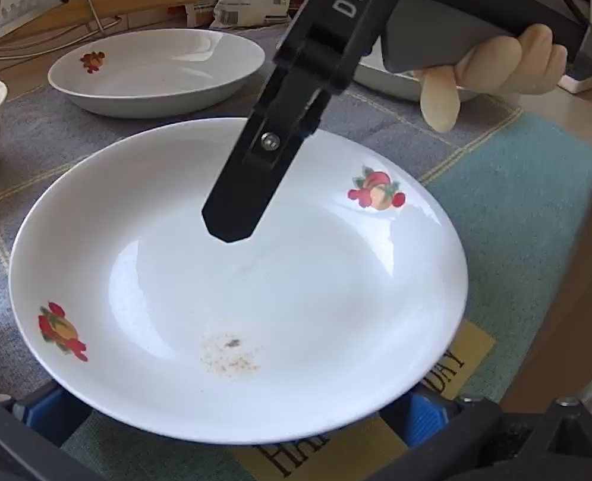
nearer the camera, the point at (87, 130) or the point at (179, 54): The point at (87, 130).
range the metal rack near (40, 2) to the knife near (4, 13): 37 mm.
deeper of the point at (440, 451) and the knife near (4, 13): The knife near (4, 13).
